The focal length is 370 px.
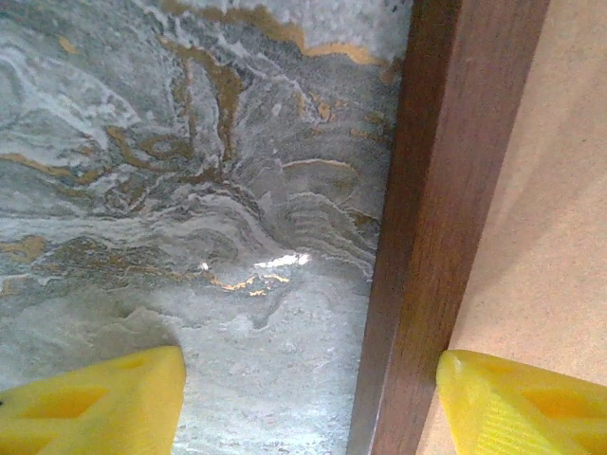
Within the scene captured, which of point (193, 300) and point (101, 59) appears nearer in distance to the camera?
point (101, 59)

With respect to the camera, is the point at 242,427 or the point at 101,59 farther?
the point at 242,427

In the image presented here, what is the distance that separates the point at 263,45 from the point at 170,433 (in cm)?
8.5

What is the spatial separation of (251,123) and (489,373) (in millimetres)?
68

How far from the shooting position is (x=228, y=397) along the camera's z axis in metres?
0.103

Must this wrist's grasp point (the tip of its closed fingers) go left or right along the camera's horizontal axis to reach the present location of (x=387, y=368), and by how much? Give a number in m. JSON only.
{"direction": "right", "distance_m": 0.017}

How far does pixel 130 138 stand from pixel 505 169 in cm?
7.8

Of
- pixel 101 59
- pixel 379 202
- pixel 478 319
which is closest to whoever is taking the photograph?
pixel 101 59

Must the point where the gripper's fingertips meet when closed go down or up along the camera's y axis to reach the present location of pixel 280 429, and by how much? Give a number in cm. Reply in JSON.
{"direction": "down", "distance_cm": 2.7}

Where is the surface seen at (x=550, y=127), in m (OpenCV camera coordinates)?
(0.052, -0.022, 0.079)

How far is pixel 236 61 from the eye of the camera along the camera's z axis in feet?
0.210

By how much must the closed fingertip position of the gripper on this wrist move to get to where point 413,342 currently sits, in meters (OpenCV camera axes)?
(0.023, -0.009, -0.007)

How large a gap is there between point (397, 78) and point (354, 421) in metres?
0.098

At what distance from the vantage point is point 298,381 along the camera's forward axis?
0.346 feet

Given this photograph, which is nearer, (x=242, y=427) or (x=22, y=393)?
(x=22, y=393)

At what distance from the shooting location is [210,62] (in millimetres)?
63

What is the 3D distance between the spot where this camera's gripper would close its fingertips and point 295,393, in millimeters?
20

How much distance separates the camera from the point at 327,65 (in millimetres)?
67

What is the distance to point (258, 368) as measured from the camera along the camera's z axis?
100mm

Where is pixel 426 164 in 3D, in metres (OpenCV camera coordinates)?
(0.021, -0.011, 0.066)

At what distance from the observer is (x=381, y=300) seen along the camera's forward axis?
87 millimetres

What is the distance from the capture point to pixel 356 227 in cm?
8.5

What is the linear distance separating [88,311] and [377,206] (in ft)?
0.224

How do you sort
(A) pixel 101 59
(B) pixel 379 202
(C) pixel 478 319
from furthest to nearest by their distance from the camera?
(C) pixel 478 319 > (B) pixel 379 202 > (A) pixel 101 59

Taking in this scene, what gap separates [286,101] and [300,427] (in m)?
0.098

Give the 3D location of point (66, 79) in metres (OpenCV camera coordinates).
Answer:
(-0.039, -0.024, 0.060)

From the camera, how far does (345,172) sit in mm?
78
